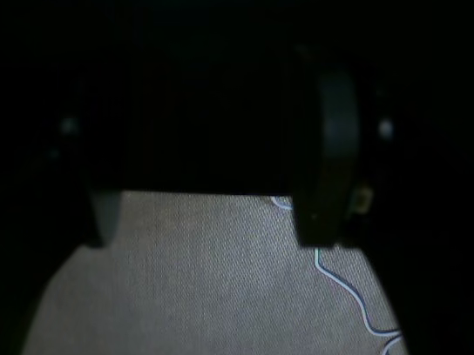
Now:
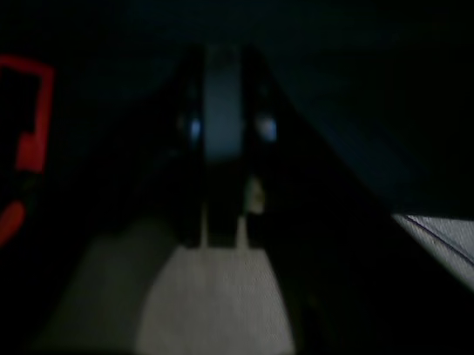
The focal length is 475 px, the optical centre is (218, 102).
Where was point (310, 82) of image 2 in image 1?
[230, 38]
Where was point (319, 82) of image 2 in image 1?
[241, 38]
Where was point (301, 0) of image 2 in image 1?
out of view
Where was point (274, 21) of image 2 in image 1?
out of view
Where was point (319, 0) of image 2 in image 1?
out of view
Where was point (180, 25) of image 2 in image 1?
out of view
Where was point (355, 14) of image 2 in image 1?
out of view
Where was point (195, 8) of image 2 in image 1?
out of view
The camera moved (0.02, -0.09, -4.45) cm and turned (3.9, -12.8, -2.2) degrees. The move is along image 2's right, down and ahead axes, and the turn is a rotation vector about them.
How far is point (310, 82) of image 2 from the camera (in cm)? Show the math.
Match in image 1: (230, 38)
Lens distortion: small
With the camera's turn undone = (230, 38) rotated by (-3.9, 12.8, 2.2) degrees = (340, 72)
Disparity in x = 340 - 310 = 30 px
Pixels from centre = 340 - 218 = 122 px
Depth = (focal length * move right - pixels from centre * move ahead) / disparity = (475 * 0.02 - 122 * (-4.45)) / 30 = (9.5 - (-542.9)) / 30 = 552.4 / 30 = 18.4 cm
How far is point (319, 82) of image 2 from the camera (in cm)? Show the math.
Match in image 1: (241, 38)
Lens distortion: small
With the camera's turn undone = (241, 38) rotated by (-3.9, 12.8, 2.2) degrees = (352, 72)
Disparity in x = 352 - 319 = 33 px
Pixels from centre = 352 - 218 = 134 px
Depth = (focal length * move right - pixels from centre * move ahead) / disparity = (475 * 0.02 - 134 * (-4.45)) / 33 = (9.5 - (-596.3)) / 33 = 605.8 / 33 = 18.4 cm
